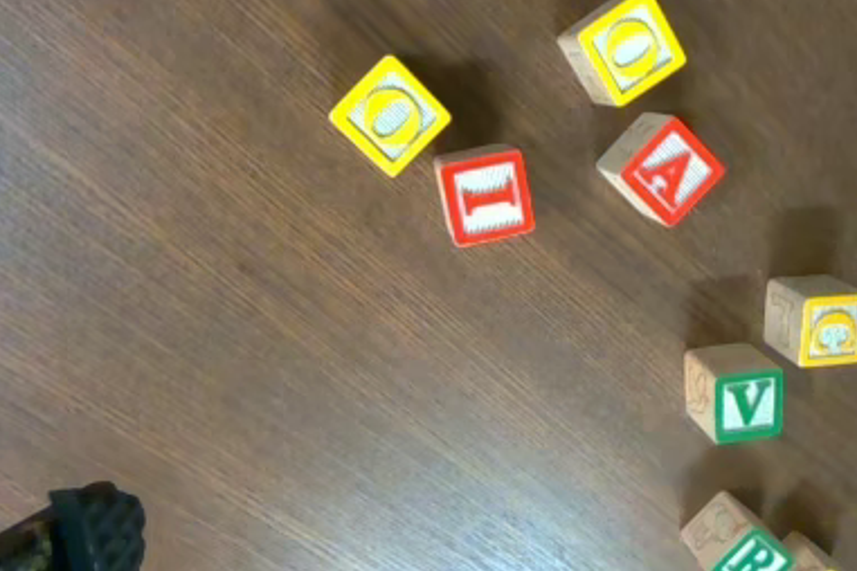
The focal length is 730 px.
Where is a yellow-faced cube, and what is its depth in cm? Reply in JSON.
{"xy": [388, 115], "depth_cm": 24.9}
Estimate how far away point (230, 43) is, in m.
0.263
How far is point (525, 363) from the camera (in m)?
0.311
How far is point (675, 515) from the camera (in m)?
0.343
